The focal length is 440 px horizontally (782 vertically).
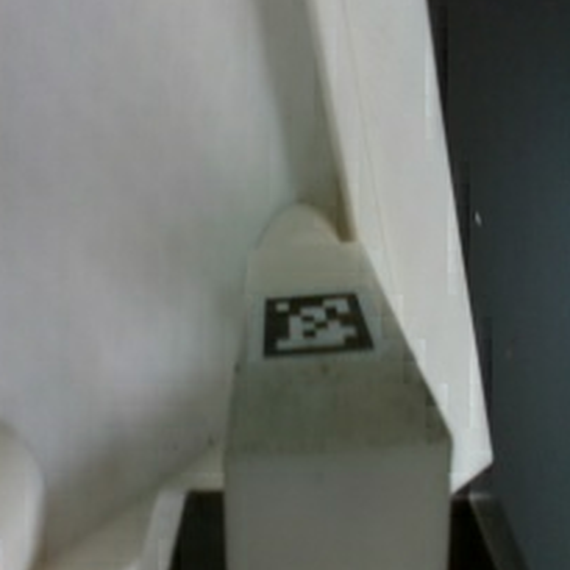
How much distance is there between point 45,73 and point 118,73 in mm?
21

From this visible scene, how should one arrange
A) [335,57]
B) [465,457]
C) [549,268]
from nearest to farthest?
[335,57]
[465,457]
[549,268]

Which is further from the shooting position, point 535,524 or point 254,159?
point 535,524

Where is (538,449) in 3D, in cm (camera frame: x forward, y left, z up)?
(16.9, -9.8, -3.6)

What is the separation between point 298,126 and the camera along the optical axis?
14.1cm

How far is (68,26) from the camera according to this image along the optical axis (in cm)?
13.3

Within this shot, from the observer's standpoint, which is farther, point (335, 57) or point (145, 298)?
point (145, 298)

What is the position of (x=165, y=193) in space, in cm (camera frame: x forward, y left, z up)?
(14.2, 3.8, 1.7)

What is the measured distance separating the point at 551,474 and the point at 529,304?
43 millimetres

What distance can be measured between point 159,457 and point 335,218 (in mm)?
77

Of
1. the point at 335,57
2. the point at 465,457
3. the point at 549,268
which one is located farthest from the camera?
the point at 549,268

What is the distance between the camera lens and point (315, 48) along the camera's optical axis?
0.13m

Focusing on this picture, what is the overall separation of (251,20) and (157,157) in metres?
0.04

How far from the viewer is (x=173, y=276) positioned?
0.15 m

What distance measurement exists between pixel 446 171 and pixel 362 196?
0.02m

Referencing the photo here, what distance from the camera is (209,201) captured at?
0.470ft

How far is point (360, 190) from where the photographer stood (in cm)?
11.9

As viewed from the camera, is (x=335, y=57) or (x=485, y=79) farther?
(x=485, y=79)

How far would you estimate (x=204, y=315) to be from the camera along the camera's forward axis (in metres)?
0.15

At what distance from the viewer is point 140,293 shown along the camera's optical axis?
5.78 inches

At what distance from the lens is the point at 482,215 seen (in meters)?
0.15

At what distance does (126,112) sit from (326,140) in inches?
2.47

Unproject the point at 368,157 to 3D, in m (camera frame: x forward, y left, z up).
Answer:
(0.118, -0.023, 0.019)
